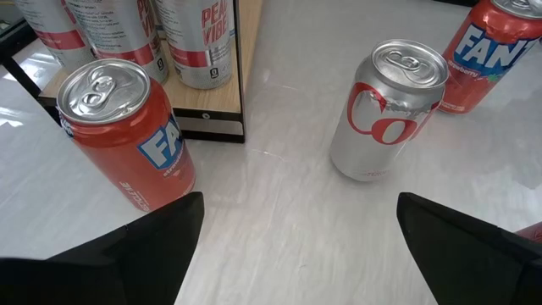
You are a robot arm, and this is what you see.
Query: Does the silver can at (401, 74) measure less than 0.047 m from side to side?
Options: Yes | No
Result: No
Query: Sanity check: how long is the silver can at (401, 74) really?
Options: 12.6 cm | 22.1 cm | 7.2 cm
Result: 12.6 cm
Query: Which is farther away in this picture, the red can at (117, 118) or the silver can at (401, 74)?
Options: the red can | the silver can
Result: the silver can
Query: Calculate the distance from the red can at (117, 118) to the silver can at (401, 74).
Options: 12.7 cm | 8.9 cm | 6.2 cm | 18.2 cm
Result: 18.2 cm
